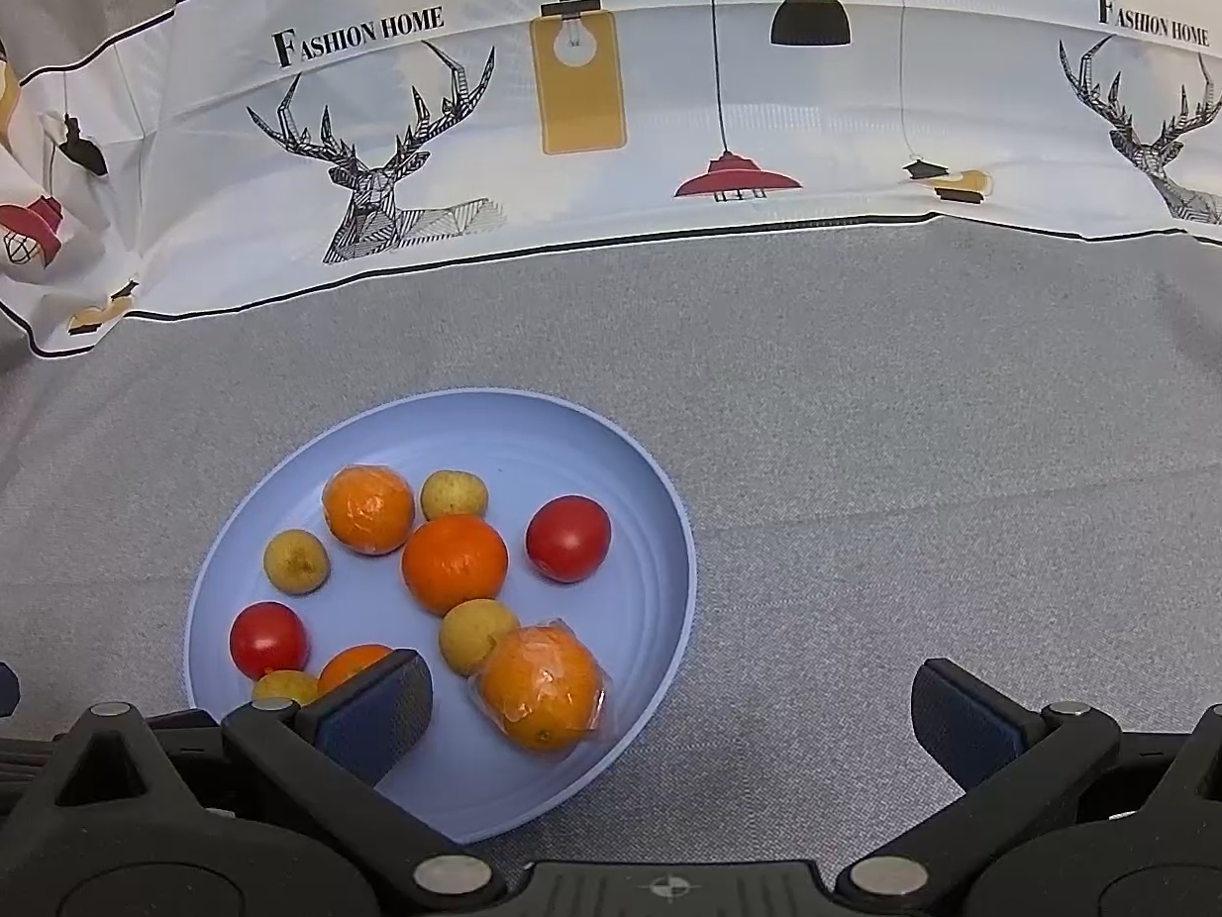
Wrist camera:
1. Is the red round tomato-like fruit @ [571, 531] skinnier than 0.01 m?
No.
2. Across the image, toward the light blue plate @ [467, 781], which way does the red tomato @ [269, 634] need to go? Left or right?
Right.
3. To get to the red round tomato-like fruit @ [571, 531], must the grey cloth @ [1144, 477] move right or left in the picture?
Left.
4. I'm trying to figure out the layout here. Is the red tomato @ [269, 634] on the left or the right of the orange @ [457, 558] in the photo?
Left.
